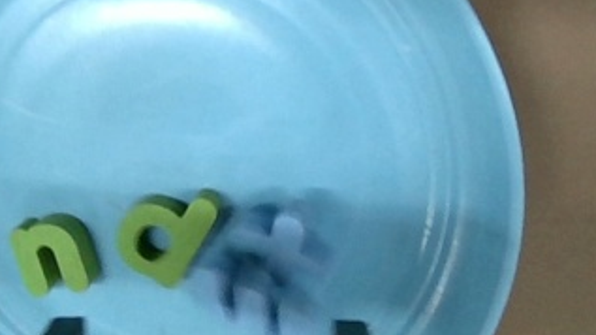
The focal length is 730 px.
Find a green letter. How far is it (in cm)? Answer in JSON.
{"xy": [160, 238], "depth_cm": 22.2}
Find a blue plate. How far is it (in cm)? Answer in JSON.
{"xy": [123, 8], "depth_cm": 20.9}
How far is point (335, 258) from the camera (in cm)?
21.4
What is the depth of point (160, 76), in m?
0.212
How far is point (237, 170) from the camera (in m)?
0.214
